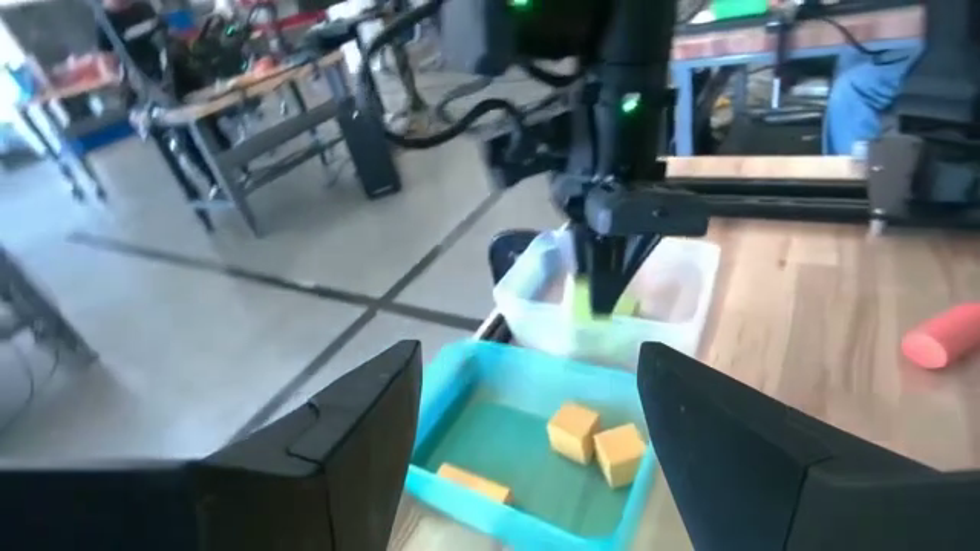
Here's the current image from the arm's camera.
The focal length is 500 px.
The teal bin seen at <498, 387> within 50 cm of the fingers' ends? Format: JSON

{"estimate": true}

